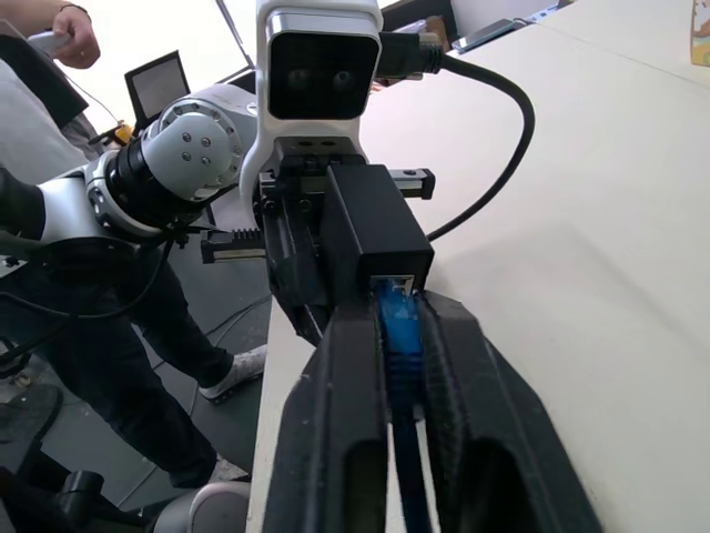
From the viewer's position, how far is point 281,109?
0.539 feet

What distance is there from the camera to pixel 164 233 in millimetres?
302

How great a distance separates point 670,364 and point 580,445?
0.064 metres

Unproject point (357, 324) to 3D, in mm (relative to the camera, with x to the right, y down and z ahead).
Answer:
(1, 10, 74)

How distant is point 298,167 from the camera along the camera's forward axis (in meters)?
0.171

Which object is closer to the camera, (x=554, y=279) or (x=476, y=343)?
(x=476, y=343)

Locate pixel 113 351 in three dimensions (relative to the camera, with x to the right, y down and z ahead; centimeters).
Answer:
(-44.5, 16.1, 82.2)

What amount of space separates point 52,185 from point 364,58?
0.793 ft

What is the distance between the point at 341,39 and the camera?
144 millimetres

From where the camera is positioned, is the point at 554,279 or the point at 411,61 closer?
the point at 411,61

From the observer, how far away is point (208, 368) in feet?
3.811

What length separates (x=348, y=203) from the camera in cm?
11.6

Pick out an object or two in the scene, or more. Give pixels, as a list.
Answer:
- blue Ethernet cable [399,334]

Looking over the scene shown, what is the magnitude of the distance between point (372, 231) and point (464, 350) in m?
0.046

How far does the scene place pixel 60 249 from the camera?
0.919 feet

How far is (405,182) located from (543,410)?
0.167 metres

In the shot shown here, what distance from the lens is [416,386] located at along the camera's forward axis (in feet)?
0.266
